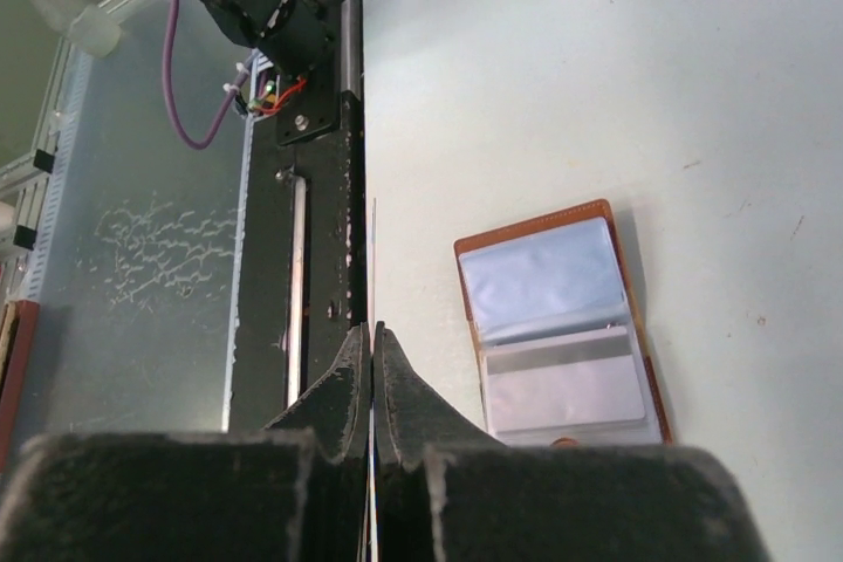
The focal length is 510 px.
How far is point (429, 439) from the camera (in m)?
0.073
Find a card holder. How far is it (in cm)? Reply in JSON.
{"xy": [568, 379], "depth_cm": 29.8}
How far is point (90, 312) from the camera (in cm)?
57.4
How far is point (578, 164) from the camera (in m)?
0.353
